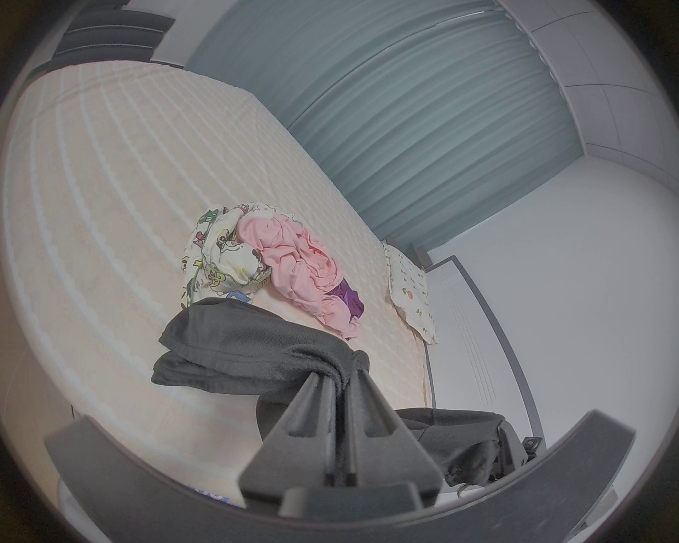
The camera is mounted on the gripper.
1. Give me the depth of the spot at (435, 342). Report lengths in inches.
Approx. 37.3 in
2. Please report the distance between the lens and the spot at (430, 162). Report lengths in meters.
Approx. 1.278 m
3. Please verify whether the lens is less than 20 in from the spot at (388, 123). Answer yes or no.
No
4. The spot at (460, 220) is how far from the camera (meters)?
Approx. 1.506 m
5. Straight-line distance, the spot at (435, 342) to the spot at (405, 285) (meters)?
Approx. 0.384 m
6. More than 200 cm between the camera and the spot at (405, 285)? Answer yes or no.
No
